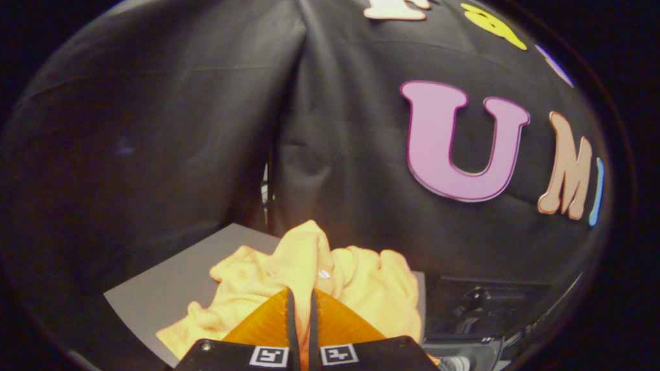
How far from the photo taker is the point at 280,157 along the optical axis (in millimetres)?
547

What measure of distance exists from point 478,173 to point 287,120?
491 millimetres

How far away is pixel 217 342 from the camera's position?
0.051 m

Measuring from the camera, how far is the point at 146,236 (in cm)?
28.3

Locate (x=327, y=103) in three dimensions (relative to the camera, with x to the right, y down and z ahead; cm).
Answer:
(-0.2, -23.8, 49.4)

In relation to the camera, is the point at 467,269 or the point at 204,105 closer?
the point at 204,105

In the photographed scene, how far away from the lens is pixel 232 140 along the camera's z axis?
389mm

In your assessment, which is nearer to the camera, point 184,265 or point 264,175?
point 184,265

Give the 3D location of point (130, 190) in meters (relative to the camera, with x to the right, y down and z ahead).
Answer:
(-0.345, -0.003, 0.246)

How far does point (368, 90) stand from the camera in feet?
1.511

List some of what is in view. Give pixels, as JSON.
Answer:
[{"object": "yellow-orange garment", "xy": [274, 275]}, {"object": "round knob", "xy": [477, 301]}]

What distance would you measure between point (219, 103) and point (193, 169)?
157mm

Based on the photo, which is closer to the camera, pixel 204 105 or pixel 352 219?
pixel 204 105

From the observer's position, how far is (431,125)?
42.5cm

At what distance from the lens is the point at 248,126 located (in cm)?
40.6

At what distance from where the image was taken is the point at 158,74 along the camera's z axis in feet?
0.738

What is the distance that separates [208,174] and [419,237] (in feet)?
1.768

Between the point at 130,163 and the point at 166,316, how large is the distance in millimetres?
288
